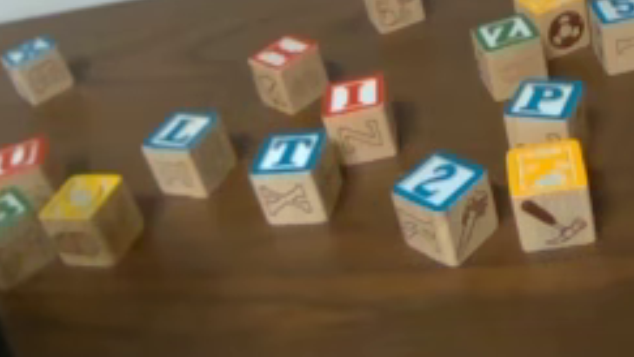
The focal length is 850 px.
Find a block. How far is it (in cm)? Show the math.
Position in the image: (444, 196)
Edge pixels: (408, 244), (482, 170)
Size in the image = sqrt((482 - 408)**2 + (244 - 170)**2) = 105 px
Real size ~ 4.4 cm
Distance = focal length * real size / size in the image = 850 * 4.4 / 105 = 35.6 cm
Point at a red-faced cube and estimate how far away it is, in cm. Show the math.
Position in the image: (358, 118)
Edge pixels: (351, 83), (366, 159)
Size in the image = sqrt((366 - 351)**2 + (159 - 83)**2) = 77 px
Real size ~ 3.8 cm
Distance = focal length * real size / size in the image = 850 * 3.8 / 77 = 41.9 cm
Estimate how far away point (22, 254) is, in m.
0.388
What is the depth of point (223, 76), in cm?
52.0
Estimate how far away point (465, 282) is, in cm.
33.2
